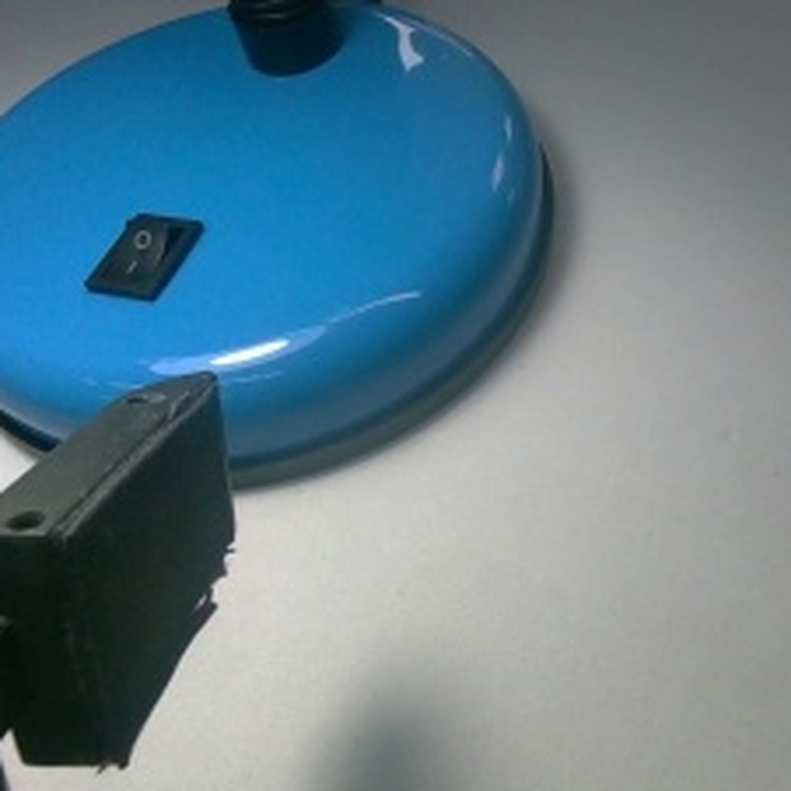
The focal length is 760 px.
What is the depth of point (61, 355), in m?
0.14
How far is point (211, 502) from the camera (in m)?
0.09
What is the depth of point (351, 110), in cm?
17.1
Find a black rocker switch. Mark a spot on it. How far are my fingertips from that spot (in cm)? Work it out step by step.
Where the fingertips would meet: at (534, 463), depth: about 11.2 cm
Black rocker switch: at (145, 257), depth: about 14.8 cm
Forward = object depth - fingertip depth = 14.8 - 11.2 = 3.6 cm
Right of the fingertips: about -7.3 cm
Down from the fingertips: about -3.8 cm
Total distance = sqrt(forward^2 + right^2 + down^2) = sqrt(3.6^2 + (-7.3)^2 + (-3.8)^2) = 9.0 cm
